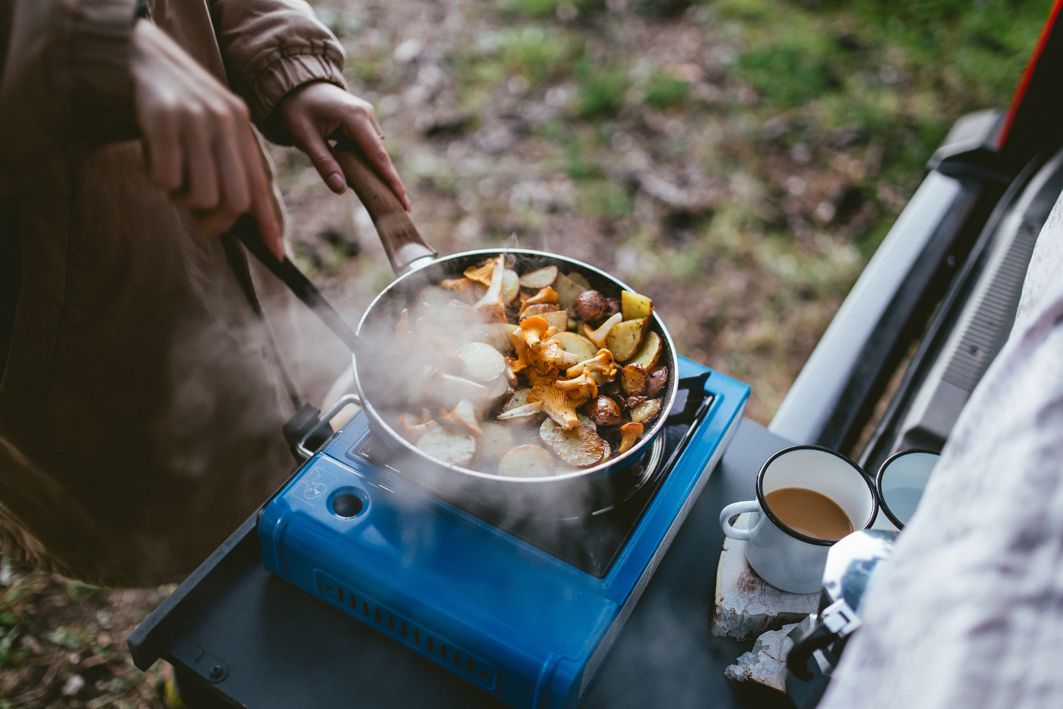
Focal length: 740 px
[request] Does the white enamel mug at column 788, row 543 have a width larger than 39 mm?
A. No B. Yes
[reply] B
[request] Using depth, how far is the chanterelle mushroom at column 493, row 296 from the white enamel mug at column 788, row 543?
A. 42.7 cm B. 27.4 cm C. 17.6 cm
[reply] B
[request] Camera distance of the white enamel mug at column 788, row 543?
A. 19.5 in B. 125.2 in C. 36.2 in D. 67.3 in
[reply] A
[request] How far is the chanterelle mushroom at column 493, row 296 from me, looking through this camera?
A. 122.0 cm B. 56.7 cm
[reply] B
